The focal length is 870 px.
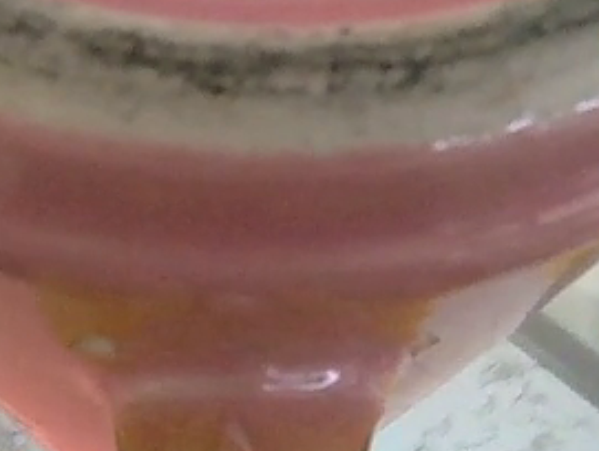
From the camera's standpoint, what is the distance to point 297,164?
4.9 cm

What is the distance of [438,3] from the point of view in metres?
0.053

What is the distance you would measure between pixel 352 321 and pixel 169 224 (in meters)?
0.014

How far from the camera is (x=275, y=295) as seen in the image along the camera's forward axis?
5.2 centimetres

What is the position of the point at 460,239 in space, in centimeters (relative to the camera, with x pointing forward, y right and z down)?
(5.3, 1.0, 0.1)

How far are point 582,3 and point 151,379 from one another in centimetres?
3.6

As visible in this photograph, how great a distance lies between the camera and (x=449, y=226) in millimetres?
52

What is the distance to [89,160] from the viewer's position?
4.7cm

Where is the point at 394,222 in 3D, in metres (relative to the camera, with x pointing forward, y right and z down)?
(0.051, 0.005, 0.000)

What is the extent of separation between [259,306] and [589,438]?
577 mm

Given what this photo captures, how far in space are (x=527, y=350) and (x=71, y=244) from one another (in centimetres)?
61.7

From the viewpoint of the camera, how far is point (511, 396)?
1.914ft

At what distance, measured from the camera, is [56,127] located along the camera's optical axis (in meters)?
0.047

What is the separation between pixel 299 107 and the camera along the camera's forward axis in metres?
0.049

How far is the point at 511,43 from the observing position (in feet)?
0.172

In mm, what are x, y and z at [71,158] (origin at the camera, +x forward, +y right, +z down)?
(47, -13, -4)
